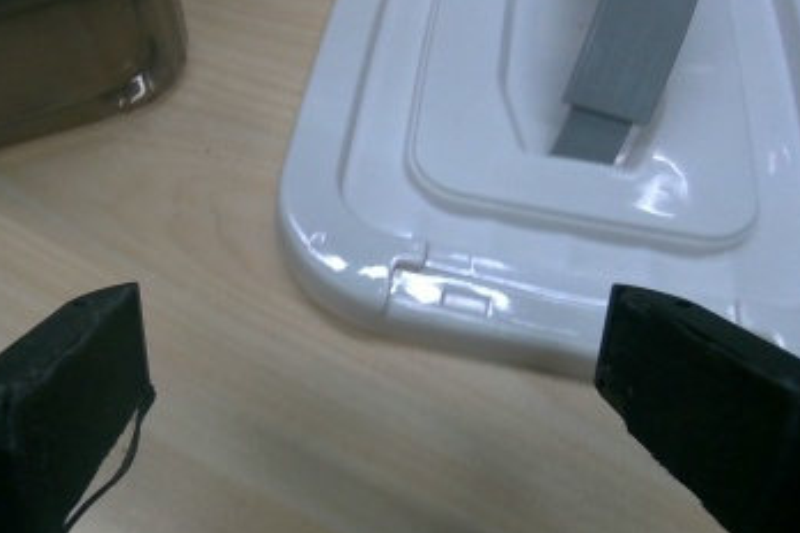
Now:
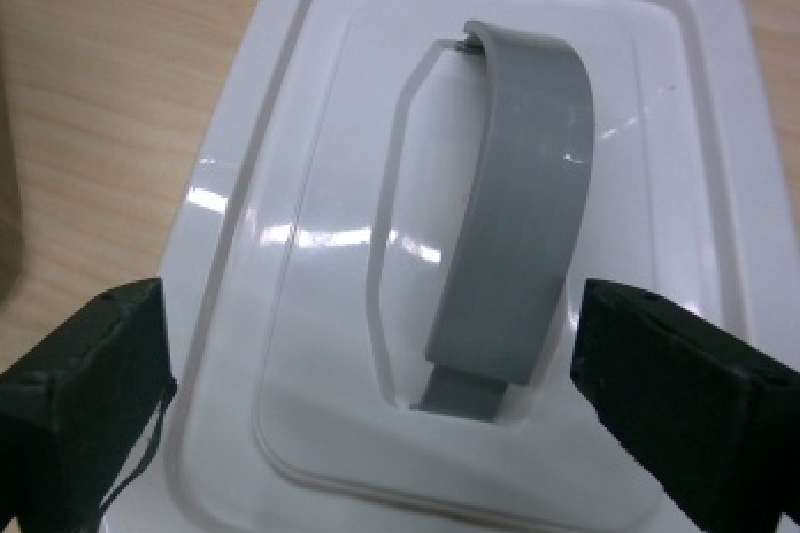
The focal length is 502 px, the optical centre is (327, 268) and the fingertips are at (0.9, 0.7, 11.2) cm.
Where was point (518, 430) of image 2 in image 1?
[634, 176]
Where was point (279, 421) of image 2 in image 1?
[432, 143]
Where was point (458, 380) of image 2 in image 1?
[589, 122]
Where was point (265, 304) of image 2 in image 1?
[412, 63]
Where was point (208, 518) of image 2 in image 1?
[371, 227]
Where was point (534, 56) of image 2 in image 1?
out of view
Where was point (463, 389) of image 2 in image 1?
[593, 130]
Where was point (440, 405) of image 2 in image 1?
[570, 148]
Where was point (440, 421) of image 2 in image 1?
[568, 166]
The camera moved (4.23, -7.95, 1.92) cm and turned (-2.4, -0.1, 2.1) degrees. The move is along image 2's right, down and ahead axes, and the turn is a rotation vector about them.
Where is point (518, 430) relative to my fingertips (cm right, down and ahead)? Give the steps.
Same point in image 1: (634, 176)
Lens distortion: small
Without the rotation = (634, 176) rotated by (2.4, 0.1, -2.1) degrees = (634, 143)
Shift in y = 143 - 430 = -287 px
Pixels from centre = 143 - 268 = -125 px
Depth = (focal length · move down - pixels from centre · move ahead) / shift = (502 · (-7.95) - (-125) · 1.92) / (-287) = (-3990.9 - (-240)) / (-287) = -3750.9 / (-287) = 13.1 cm
Right of the camera = (x - centre x) · depth / focal length = (518 - 327) · 13.1 / 502 = 5.0 cm
Down from the camera = (y - centre y) · depth / focal length = (430 - 268) · 13.1 / 502 = 4.2 cm
From the fingertips = (right, down, depth) - fingertips = (5.0, 4.2, 13.1) - (0.9, 0.7, 11.2) = (4.1, 3.5, 1.9) cm
Is that point where the fingertips would close? no
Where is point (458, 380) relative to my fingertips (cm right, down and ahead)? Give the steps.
Same point in image 1: (589, 122)
Lens distortion: small
Without the rotation = (589, 122) rotated by (2.4, 0.1, -2.1) degrees = (588, 89)
Shift in y = 89 - 380 = -291 px
Pixels from centre = 89 - 268 = -179 px
Depth = (focal length · move down - pixels from centre · move ahead) / shift = (502 · (-7.95) - (-179) · 1.92) / (-291) = (-3990.9 - (-343.68)) / (-291) = -3647.22 / (-291) = 12.5 cm
Right of the camera = (x - centre x) · depth / focal length = (458 - 327) · 12.5 / 502 = 3.3 cm
Down from the camera = (y - centre y) · depth / focal length = (380 - 268) · 12.5 / 502 = 2.8 cm
From the fingertips = (right, down, depth) - fingertips = (3.3, 2.8, 12.5) - (0.9, 0.7, 11.2) = (2.4, 2.1, 1.3) cm
Is that point where the fingertips would close? no
